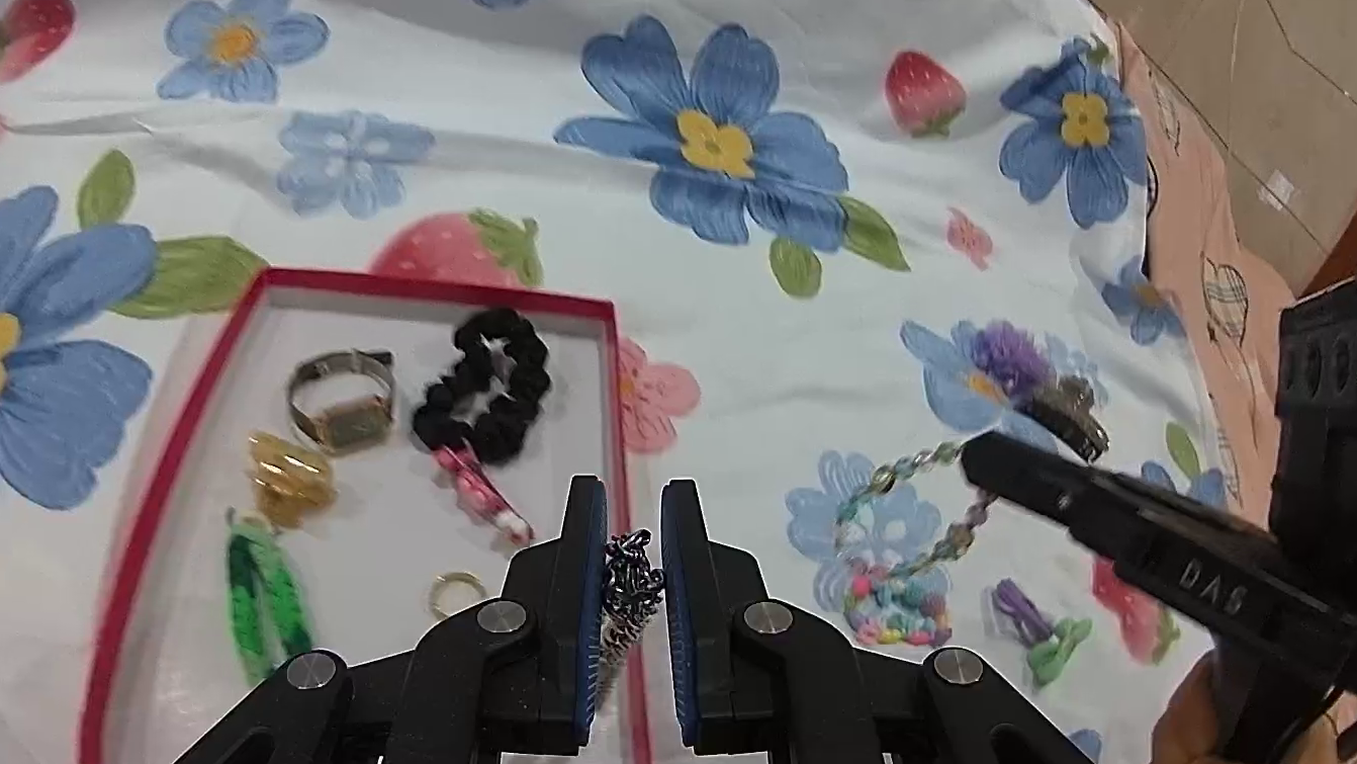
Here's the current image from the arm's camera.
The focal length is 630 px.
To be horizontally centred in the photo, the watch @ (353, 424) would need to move right.
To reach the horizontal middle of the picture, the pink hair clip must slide right.
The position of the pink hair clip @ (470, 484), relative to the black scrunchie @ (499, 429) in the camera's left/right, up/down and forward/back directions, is 0.9 centimeters to the left, 2.1 centimeters down and 2.4 centimeters back.
